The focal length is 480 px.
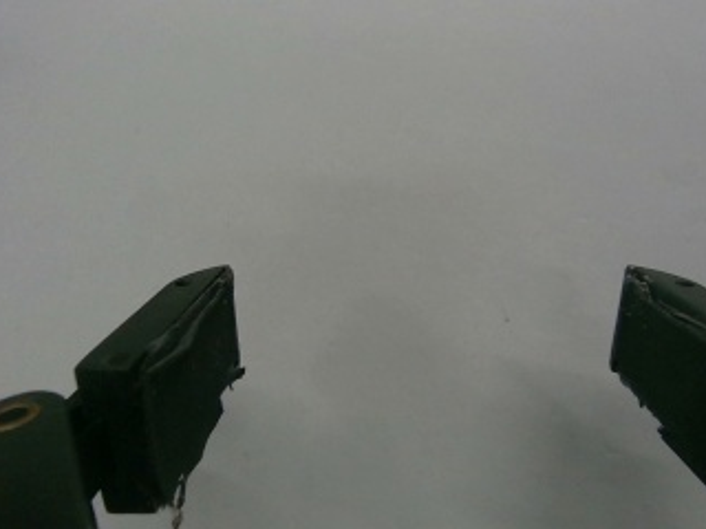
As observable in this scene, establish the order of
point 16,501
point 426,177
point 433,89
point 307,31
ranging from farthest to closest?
point 307,31, point 433,89, point 426,177, point 16,501

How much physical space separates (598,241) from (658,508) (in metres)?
0.071

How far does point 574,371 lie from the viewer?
0.117 m

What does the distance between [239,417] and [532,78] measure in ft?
0.519

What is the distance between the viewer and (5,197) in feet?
0.552

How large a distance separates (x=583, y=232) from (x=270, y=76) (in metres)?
0.131

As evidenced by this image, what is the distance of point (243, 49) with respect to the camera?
0.203m

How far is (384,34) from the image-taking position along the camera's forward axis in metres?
0.202

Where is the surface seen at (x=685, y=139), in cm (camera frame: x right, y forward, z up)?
(11.4, 15.6, 4.3)

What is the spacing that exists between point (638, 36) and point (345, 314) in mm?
171

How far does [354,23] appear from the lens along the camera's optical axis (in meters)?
0.208

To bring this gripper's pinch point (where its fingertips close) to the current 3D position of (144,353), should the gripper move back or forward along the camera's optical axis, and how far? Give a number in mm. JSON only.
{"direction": "back", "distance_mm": 45}

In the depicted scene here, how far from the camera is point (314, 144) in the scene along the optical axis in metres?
0.168

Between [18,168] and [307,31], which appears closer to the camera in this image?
[18,168]

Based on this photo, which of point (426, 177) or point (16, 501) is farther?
point (426, 177)

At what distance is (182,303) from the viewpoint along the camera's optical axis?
7.9cm

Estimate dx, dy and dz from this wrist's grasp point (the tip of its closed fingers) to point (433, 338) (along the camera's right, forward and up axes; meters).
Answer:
(0.005, 0.014, -0.013)

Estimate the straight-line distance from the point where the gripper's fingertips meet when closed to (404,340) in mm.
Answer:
20

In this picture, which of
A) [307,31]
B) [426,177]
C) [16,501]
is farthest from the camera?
[307,31]

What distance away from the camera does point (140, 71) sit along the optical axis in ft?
0.656

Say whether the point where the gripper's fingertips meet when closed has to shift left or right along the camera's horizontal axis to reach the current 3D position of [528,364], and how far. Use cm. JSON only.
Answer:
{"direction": "right", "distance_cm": 2.9}

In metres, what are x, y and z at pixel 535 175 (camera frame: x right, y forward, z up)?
(0.060, 0.153, 0.029)

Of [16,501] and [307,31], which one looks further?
[307,31]

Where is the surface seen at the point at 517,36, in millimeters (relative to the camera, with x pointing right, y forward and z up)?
(69, 195, 95)

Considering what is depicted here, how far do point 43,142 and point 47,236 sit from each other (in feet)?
0.156

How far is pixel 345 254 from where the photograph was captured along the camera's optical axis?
0.142 m

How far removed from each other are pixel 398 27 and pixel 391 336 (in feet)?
0.471
